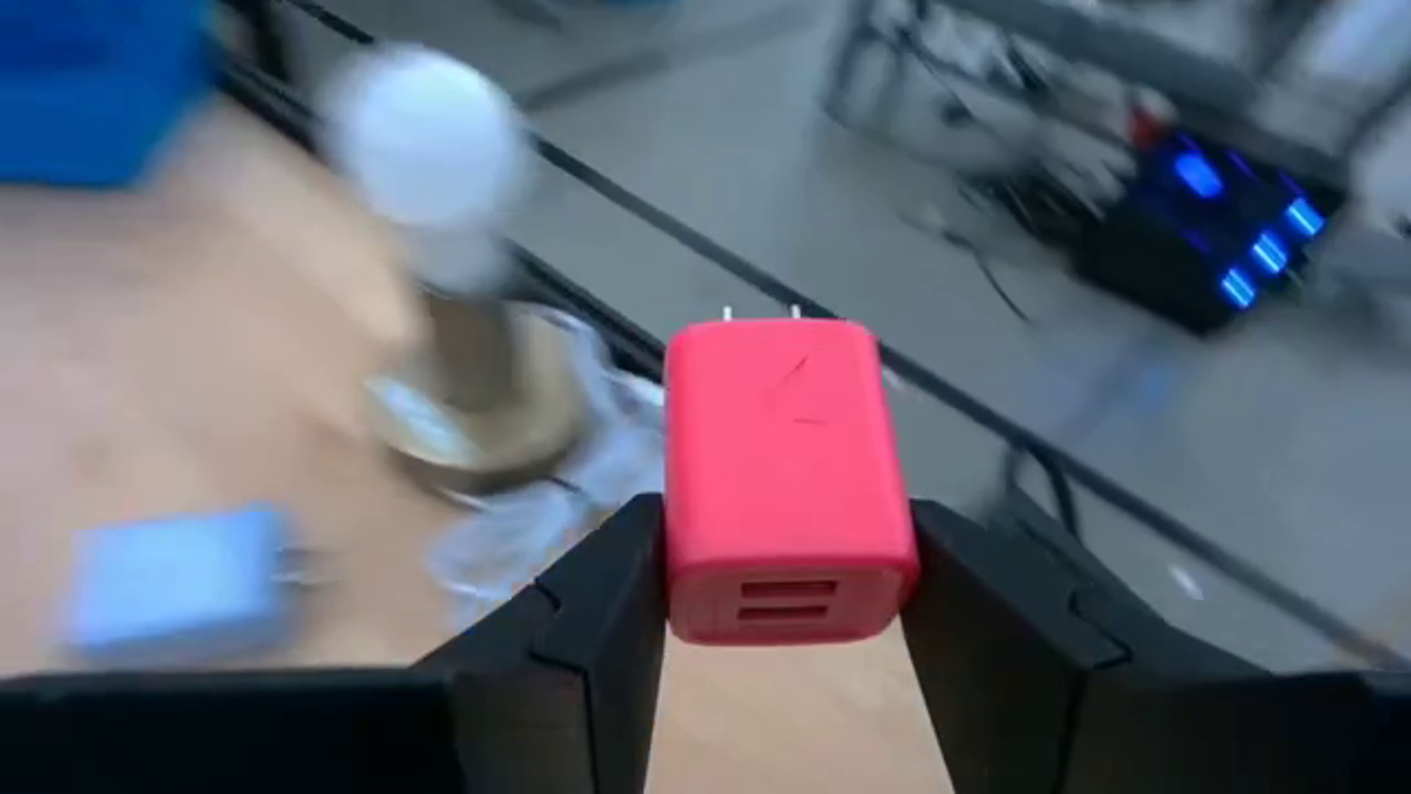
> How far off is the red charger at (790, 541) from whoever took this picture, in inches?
3.3
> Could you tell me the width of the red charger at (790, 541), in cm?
2.9
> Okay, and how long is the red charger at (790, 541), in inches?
1.8
